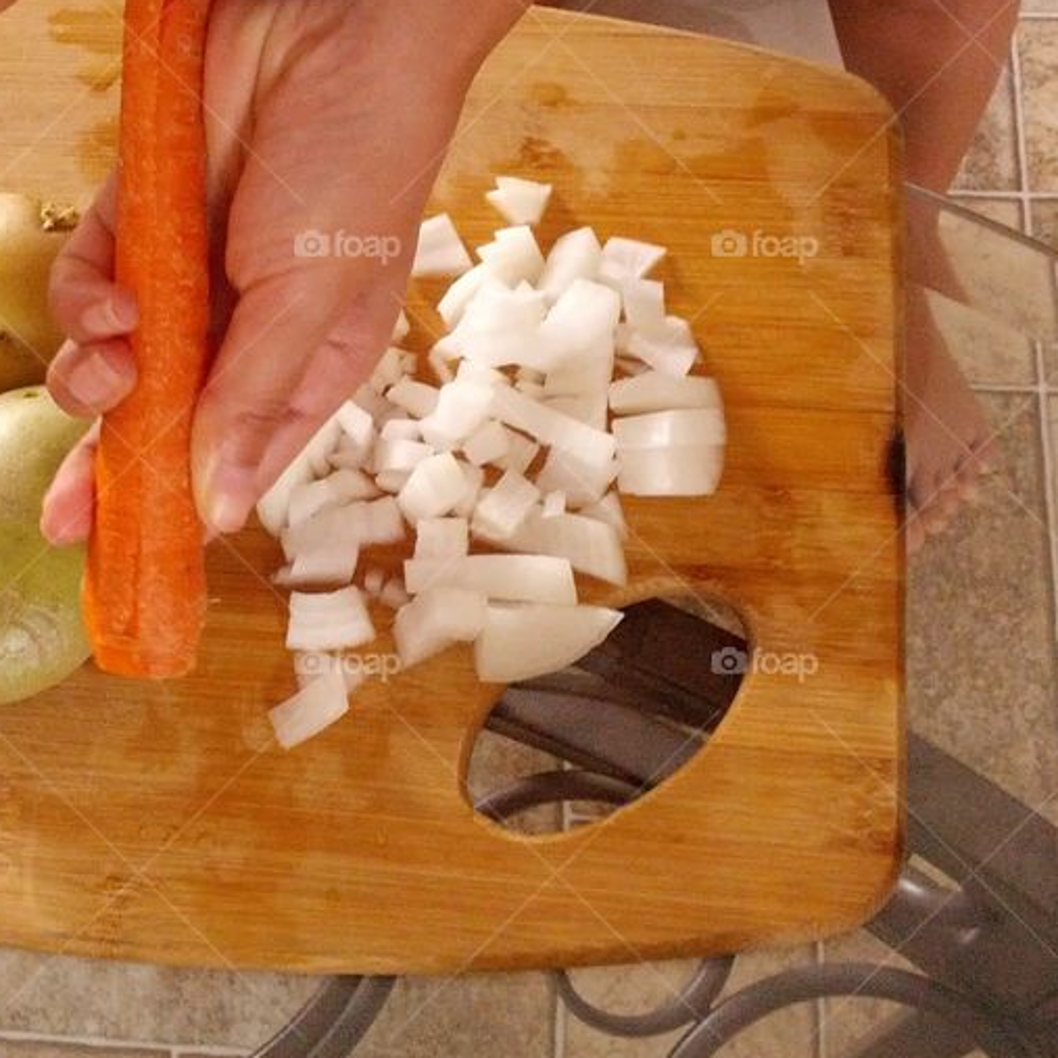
what's the real distance the whole carrot seen at (165, 291) to the onion piece seen at (497, 576)
In cm, please. Answer in JSON.
=> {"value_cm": 12.7}
Estimate how far from the lens the whole carrot seen at (165, 291) is. In cm, please. Answer in JSON.
=> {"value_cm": 54.5}
What's the depth of the onion piece seen at (497, 576) in this frame? In cm, please. Answer in JSON.
=> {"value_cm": 60.0}
i need the depth for the surface at (771, 583)
In cm, please. Answer in JSON.
=> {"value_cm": 60.4}
Check: the surface at (725, 74) nearer than 30 cm to camera? Answer in JSON.
=> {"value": false}
I'd like the distance from the camera to the surface at (163, 718). In cm, please. Answer in JSON.
=> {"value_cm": 59.6}
